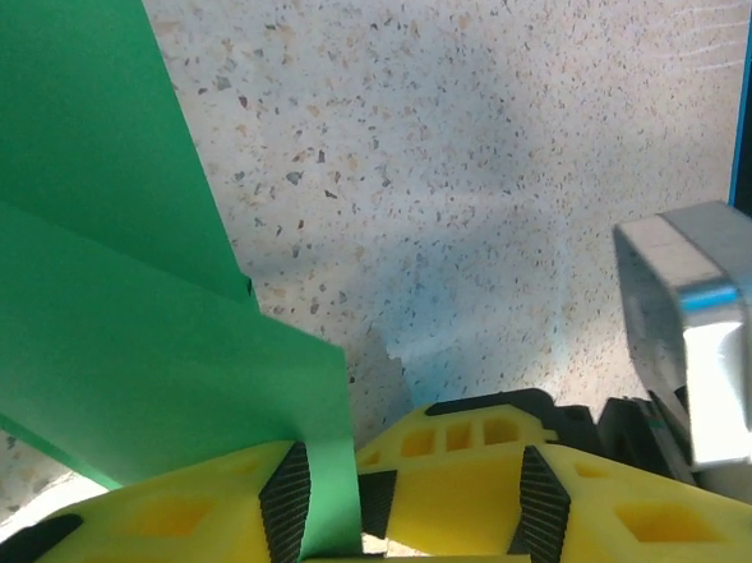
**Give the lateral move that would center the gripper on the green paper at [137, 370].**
My estimate is 0.045 metres to the left.

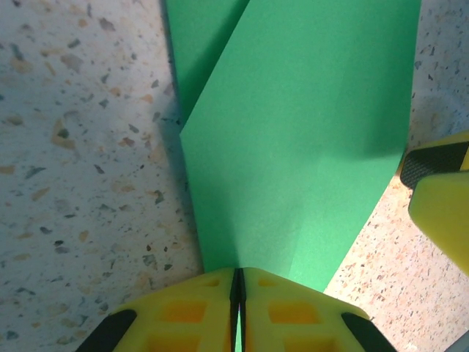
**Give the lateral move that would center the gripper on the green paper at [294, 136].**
My estimate is 0.017 metres to the right.

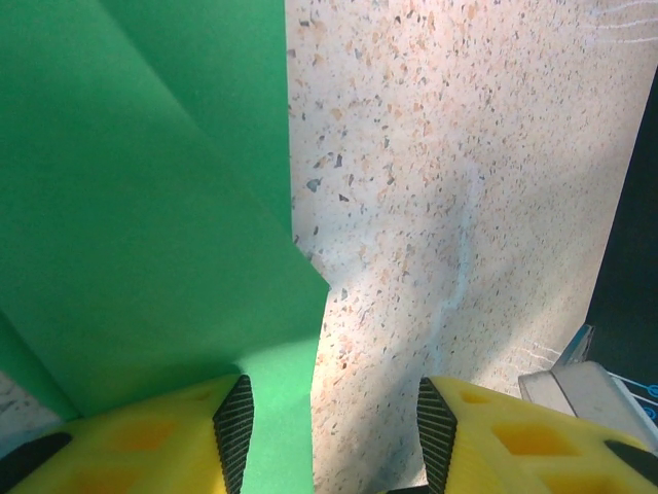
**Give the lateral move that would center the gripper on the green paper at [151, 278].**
My estimate is 0.032 metres to the left.

